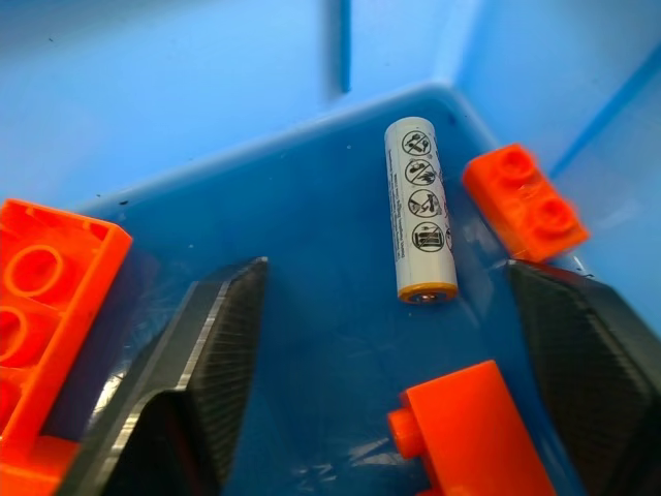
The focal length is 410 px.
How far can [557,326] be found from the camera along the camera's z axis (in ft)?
0.255

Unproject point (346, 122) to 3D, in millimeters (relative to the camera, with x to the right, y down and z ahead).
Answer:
(6, -38, 123)

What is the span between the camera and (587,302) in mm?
70

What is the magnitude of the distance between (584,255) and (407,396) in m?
0.059

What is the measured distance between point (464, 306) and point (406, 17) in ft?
0.245

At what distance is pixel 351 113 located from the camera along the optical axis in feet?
0.401

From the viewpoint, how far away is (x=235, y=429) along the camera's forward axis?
0.073 meters

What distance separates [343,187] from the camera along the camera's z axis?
115 mm

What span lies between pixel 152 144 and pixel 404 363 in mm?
83

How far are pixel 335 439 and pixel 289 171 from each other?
7.1cm

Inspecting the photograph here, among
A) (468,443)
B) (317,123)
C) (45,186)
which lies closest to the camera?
(468,443)

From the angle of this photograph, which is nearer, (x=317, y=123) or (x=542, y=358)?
(x=542, y=358)

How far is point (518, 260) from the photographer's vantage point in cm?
10.0

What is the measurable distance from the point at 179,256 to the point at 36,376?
4.0 centimetres

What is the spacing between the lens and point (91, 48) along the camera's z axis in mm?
79

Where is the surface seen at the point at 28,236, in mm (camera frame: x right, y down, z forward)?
(-71, -3, 96)

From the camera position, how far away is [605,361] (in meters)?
0.064

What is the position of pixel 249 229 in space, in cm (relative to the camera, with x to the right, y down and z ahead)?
(-2.1, -0.5, 11.0)

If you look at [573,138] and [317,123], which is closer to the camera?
[573,138]

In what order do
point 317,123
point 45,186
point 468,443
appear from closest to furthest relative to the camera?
point 468,443
point 45,186
point 317,123

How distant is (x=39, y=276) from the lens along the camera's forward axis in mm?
94

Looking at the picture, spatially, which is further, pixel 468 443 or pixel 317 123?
pixel 317 123

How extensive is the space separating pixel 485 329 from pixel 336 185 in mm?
55
